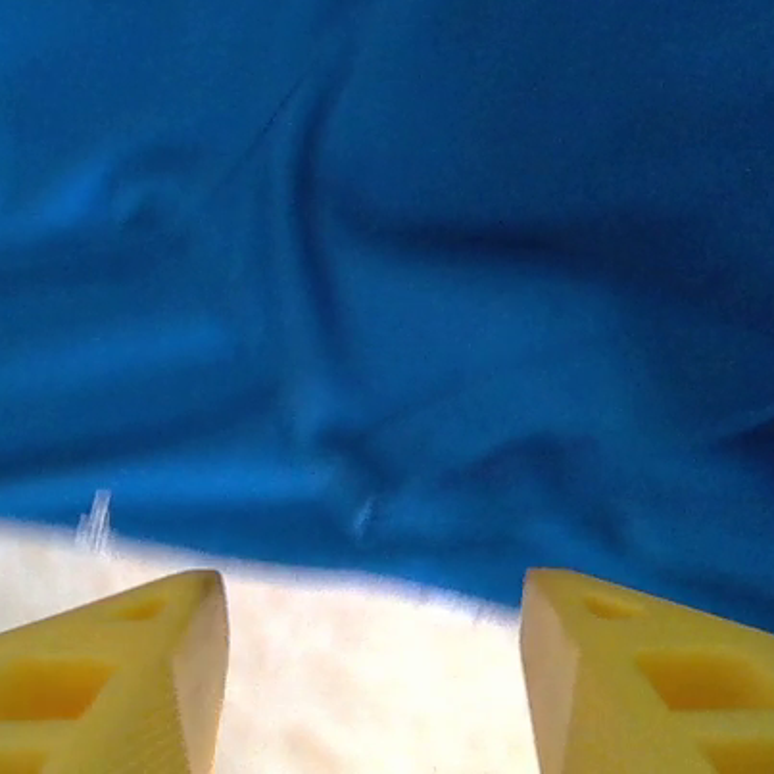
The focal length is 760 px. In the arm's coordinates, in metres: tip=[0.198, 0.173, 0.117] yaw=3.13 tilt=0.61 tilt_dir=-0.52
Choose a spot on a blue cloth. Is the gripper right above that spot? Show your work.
Blue cloth: pixel (456, 221)
Going straight down, the gripper lands at: (594, 408)
Gap right in the picture ≈ -0.036 m
Gap up in the picture ≈ 0.044 m
Picture right, in the arm's axes = (cos(yaw), sin(yaw)) = (cos(3.13), sin(3.13)) = (-1.000, 0.012)
Picture up, in the arm's axes = (-sin(yaw), cos(yaw)) = (-0.012, -1.000)
Move = gap right × picture right + gap up × picture up = -0.036 × (-1.000, 0.012) + 0.044 × (-0.012, -1.000) = (0.035, -0.044) m
Target = tip + move = (0.198, 0.173) + (0.035, -0.044) = (0.233, 0.129) m
Distance to move = √(0.035² + (-0.044)²) = 0.056 m
Lined up (within 0.02 m)? 0.056 ≥ 0.02, so no
